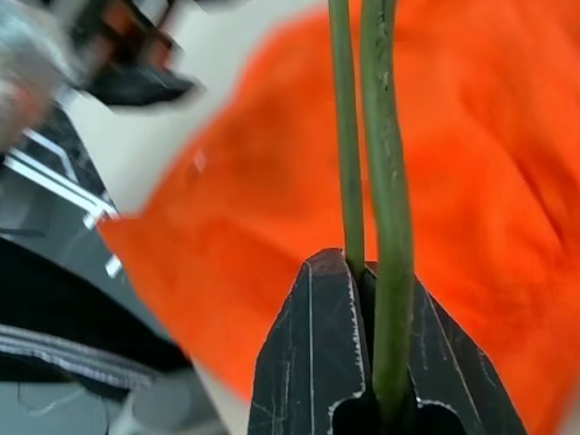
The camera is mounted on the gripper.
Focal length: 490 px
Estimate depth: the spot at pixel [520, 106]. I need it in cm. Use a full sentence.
The estimated depth of the spot at pixel [520, 106] from the camera is 21.8 centimeters.
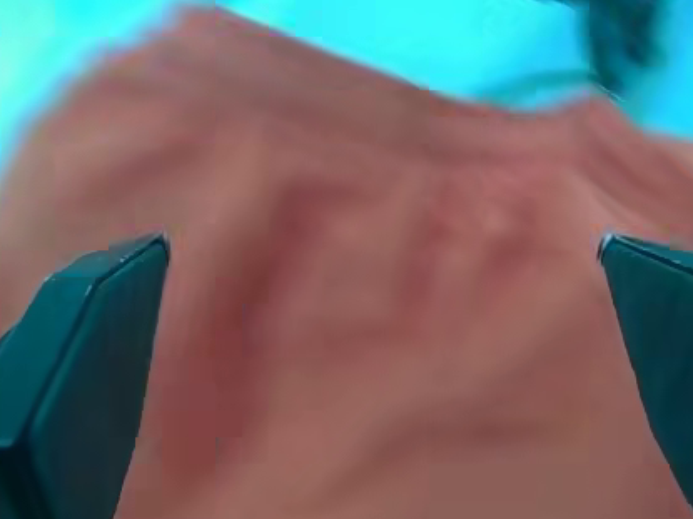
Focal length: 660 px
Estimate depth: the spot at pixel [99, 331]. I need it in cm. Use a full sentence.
The estimated depth of the spot at pixel [99, 331] from the camera is 7.3 centimeters.
